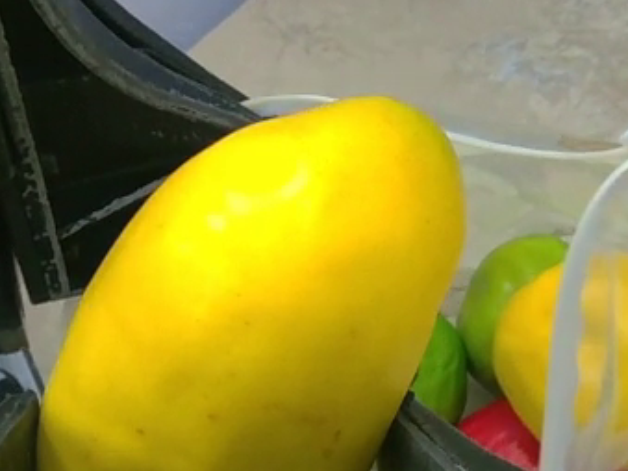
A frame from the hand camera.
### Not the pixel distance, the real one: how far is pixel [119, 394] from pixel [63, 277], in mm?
About 88 millimeters

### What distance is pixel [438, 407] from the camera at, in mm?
About 344 millimeters

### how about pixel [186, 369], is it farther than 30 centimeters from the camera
Nope

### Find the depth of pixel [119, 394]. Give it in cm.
About 11.3 centimeters

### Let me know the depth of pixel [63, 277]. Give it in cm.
About 19.3 centimeters

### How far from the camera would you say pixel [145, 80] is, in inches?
About 6.7 inches

